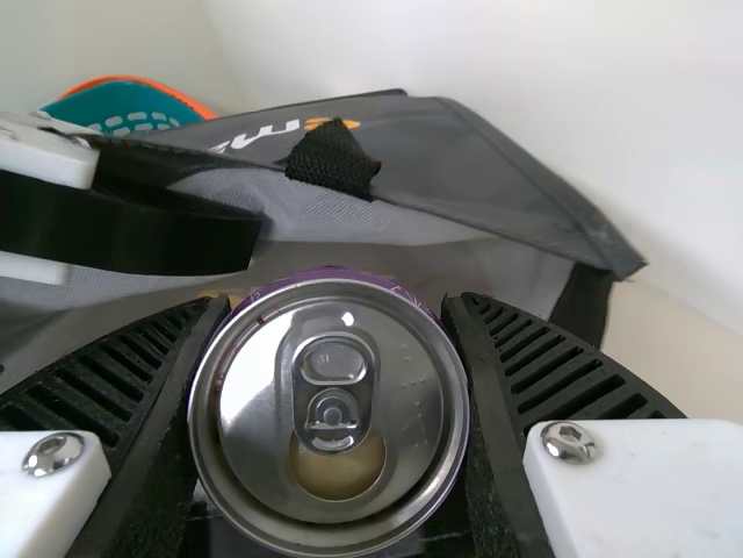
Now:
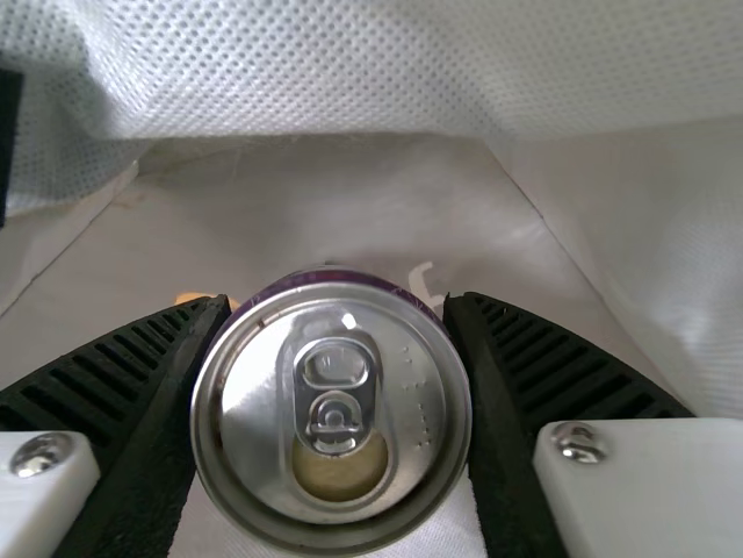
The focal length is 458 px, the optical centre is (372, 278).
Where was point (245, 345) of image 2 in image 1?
moved
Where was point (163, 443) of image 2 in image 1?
on the gripper
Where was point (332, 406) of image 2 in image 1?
moved
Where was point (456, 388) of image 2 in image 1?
moved
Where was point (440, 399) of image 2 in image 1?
moved
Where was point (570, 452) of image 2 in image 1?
on the gripper
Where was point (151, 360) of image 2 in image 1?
on the gripper
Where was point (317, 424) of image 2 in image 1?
moved
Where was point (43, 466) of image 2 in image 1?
on the gripper
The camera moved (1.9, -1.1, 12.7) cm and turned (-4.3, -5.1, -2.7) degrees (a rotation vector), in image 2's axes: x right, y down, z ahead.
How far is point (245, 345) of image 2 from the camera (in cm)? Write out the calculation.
Match in image 1: it moved, so can't triangulate
Estimated depth ≈ 9.0 cm
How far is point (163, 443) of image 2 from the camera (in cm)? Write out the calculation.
Match in image 1: it moves with the camera, so can't triangulate
Estimated depth ≈ 7.8 cm
